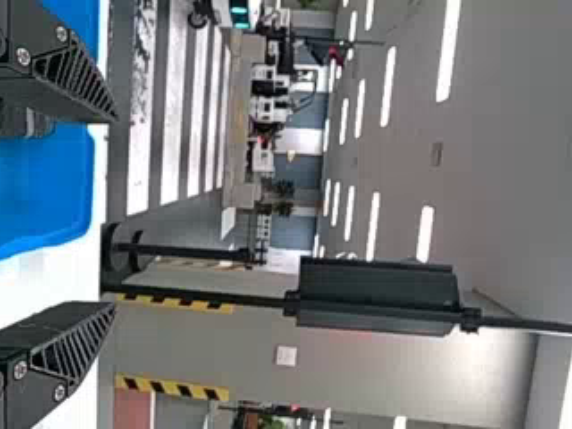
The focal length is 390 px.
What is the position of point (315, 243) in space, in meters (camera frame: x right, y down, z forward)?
(0.875, 0.909, 12.115)

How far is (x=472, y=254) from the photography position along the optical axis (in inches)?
135.90

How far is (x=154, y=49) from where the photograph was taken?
2799mm

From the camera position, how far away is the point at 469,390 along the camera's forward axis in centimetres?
256.0

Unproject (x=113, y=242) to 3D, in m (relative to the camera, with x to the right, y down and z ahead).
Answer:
(-1.105, 0.177, 2.383)

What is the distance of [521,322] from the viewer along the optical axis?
174.5 centimetres

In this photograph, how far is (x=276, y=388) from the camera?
8.272 feet

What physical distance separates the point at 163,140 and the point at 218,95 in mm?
2516

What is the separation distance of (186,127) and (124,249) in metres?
1.855

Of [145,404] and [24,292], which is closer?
[24,292]

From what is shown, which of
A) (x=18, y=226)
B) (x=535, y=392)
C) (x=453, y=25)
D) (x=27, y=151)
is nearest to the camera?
(x=18, y=226)

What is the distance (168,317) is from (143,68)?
1.722m

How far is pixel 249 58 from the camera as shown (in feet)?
22.045

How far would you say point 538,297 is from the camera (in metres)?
2.555

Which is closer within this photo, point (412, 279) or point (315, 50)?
point (412, 279)

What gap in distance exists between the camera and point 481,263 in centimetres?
328.4

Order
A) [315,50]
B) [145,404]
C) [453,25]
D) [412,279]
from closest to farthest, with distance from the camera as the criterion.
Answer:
[412,279] < [145,404] < [453,25] < [315,50]

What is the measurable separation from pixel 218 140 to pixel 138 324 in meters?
3.804

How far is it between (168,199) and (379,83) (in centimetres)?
536.6

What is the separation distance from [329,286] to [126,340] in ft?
5.006

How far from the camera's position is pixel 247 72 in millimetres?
7180

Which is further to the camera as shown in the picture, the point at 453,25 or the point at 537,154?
the point at 453,25

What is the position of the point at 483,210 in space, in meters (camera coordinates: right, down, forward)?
(1.628, -0.038, 3.360)
